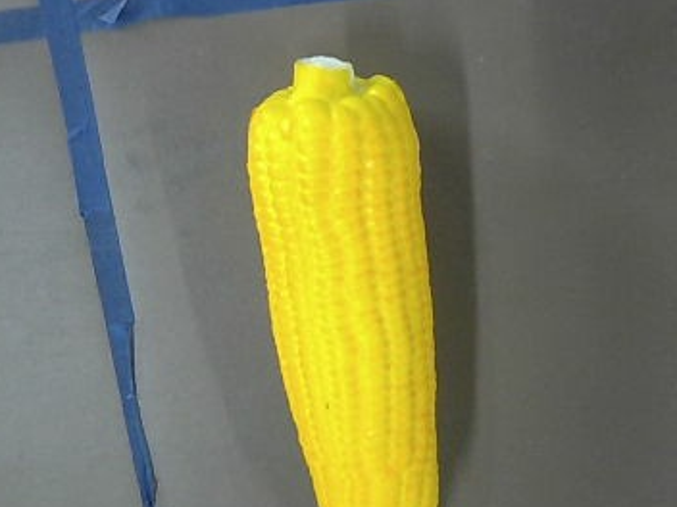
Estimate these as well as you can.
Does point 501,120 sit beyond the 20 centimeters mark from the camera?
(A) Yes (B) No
A
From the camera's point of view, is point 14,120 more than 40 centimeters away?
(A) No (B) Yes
A
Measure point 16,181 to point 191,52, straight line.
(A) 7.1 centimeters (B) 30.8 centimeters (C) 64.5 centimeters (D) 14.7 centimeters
A
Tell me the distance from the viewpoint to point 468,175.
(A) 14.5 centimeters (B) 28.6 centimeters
B
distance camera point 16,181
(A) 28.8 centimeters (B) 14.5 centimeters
A
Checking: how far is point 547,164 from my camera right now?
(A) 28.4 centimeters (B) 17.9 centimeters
A
